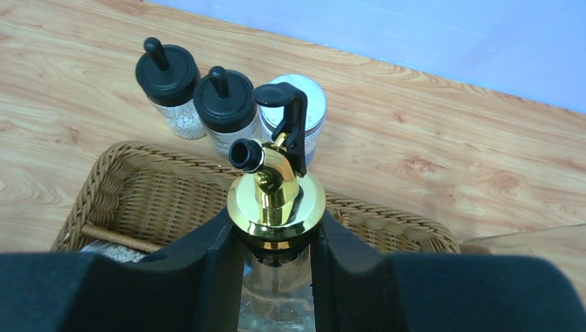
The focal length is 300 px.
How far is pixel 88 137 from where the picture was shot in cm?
39.0

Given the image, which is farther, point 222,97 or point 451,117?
point 451,117

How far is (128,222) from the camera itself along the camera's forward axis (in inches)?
13.74

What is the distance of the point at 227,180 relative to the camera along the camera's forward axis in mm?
340

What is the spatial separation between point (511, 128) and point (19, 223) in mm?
656

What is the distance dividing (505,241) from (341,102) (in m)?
0.25

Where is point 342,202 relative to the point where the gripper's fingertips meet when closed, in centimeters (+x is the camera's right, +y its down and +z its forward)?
(6.1, 2.1, 16.7)

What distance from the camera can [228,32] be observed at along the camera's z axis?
45.3cm

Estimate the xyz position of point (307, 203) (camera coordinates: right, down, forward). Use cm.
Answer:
(0.6, 1.4, 10.9)

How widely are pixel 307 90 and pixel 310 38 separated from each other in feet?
0.76

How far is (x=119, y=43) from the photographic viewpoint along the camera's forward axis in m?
0.44

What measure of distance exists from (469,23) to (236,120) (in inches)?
11.94

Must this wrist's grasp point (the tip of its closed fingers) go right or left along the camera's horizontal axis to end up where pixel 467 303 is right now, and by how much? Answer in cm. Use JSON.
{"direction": "right", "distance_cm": 2.4}

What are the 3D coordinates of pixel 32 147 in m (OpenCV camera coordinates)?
(-0.335, -0.021, 0.382)

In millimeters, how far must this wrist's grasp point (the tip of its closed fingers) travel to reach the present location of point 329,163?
251

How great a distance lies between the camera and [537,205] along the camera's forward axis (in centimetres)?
38.6

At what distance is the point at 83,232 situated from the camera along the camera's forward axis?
29.3cm

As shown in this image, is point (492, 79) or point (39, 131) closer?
point (39, 131)

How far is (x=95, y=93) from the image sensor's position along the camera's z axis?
1.346ft

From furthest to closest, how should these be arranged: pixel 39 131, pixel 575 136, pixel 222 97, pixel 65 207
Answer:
pixel 575 136
pixel 39 131
pixel 65 207
pixel 222 97

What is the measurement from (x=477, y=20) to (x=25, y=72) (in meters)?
0.60

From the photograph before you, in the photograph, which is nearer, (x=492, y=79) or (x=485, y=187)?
(x=485, y=187)

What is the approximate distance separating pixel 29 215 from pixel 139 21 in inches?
12.13

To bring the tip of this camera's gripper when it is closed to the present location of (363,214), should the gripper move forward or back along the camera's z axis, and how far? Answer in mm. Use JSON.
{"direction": "forward", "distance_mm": 166}

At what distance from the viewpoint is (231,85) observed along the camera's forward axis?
29.4 centimetres

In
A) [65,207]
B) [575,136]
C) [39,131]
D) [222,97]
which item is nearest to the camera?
[222,97]

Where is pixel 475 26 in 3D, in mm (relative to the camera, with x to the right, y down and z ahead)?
(225, -166, 356)
